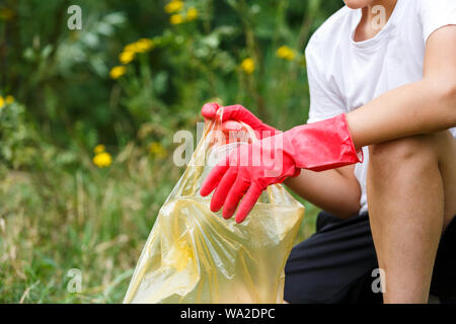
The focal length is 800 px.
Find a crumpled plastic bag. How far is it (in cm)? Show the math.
Pixel: (215, 240)
Edges: (164, 301), (272, 185)
Size in the image = √((272 − 164)² + (301 − 185)²) = 158 px
Physical size ≈ 26.9 cm
Depth = focal length × physical size ÷ size in the image = 800 × 26.9 ÷ 158 = 136.2 cm
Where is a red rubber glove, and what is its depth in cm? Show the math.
Pixel: (277, 163)
Edges: (204, 195), (348, 133)
Size in the image = √((348 − 204)² + (195 − 133)²) = 157 px
Physical size ≈ 26.0 cm
Depth = focal length × physical size ÷ size in the image = 800 × 26.0 ÷ 157 = 132.5 cm
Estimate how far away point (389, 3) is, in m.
1.498
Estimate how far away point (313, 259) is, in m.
1.697
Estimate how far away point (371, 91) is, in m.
1.561
